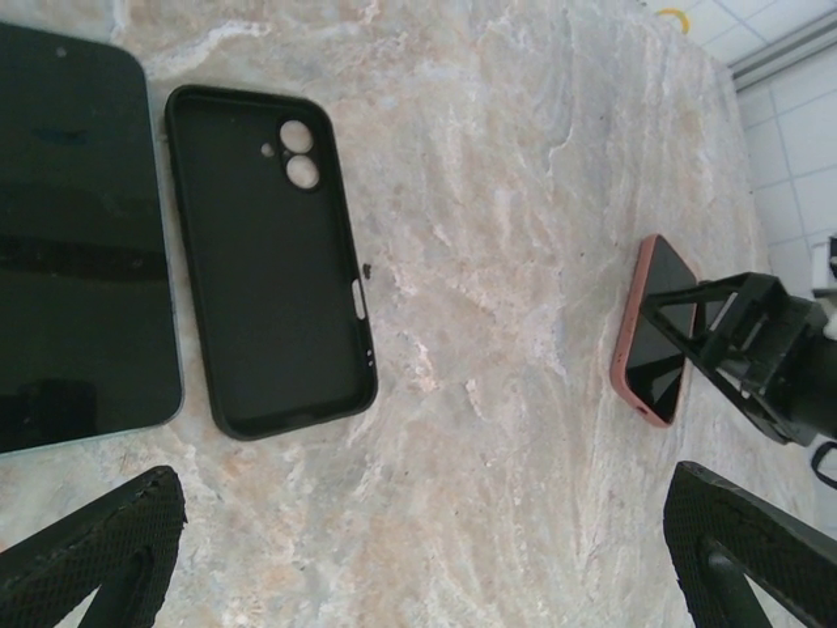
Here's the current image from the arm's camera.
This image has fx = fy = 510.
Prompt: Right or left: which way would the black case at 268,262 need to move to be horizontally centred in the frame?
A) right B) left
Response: A

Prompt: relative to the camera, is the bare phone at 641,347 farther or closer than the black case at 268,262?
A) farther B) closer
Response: A

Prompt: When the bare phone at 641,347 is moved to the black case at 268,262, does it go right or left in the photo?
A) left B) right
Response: A

